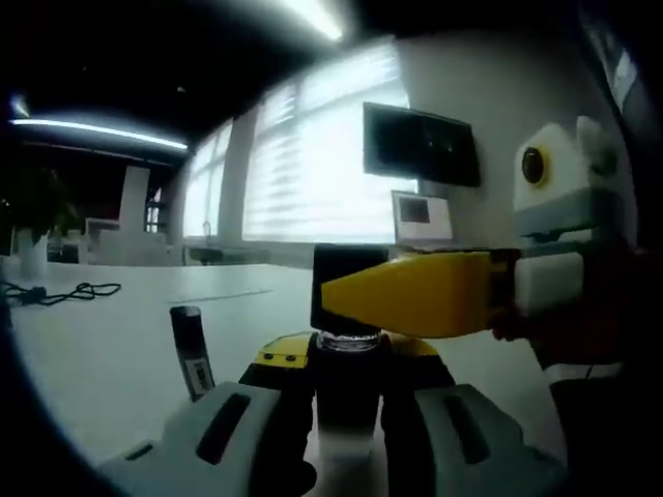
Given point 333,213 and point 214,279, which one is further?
point 333,213

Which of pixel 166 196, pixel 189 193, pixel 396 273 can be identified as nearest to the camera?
pixel 396 273

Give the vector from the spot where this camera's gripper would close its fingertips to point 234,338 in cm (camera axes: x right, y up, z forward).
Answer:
(-14.2, -8.3, 13.4)

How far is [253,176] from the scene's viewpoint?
217.5 centimetres

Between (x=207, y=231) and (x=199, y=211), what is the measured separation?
51.9 centimetres

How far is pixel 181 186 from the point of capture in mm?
3594

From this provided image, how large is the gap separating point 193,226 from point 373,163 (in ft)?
10.713

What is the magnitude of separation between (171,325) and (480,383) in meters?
0.408

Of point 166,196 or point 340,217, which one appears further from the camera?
point 166,196

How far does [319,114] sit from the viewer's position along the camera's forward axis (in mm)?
1746

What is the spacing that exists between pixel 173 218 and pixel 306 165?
382.9cm

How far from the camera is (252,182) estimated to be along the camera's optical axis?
7.110ft

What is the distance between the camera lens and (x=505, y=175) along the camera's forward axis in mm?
913

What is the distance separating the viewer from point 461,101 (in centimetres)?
105.2

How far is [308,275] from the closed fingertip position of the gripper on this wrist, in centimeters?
79.4

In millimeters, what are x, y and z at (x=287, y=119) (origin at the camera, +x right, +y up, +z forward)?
(-534, 1246, 1972)

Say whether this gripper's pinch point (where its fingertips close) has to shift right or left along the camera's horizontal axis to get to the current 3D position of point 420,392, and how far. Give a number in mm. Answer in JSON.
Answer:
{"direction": "right", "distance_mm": 29}

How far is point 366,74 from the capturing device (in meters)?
1.505

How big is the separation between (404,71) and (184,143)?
3734 mm

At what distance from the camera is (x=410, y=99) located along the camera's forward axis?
126.6 centimetres

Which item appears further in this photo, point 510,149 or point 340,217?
point 340,217

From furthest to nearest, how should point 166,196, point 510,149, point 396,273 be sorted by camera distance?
1. point 166,196
2. point 510,149
3. point 396,273

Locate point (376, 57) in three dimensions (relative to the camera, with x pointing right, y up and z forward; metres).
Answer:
(0.334, 1.654, 1.451)

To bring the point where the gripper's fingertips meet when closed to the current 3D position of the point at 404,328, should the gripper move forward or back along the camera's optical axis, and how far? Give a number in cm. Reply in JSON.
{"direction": "back", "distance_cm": 6.5}

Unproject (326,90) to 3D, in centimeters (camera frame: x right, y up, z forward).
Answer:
(-12.0, 142.1, 172.8)

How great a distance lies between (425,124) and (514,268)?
1.108 metres

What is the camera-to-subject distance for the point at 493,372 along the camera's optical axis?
0.513 feet
